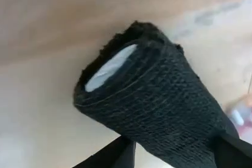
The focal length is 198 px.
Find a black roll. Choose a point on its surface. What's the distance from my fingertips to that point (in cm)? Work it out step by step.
Where the fingertips would meet: pixel (173, 136), depth: about 11.0 cm
Black roll: pixel (154, 106), depth: about 8.0 cm
Ahead = object depth - fingertip depth = 8.0 - 11.0 = -3.0 cm
Right of the fingertips: about -1.1 cm
Down from the fingertips: about -1.7 cm
Distance = sqrt(ahead^2 + right^2 + down^2) = sqrt((-3.0)^2 + (-1.1)^2 + (-1.7)^2) = 3.6 cm
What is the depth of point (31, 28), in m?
0.067
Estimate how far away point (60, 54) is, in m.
0.074
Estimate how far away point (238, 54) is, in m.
0.096
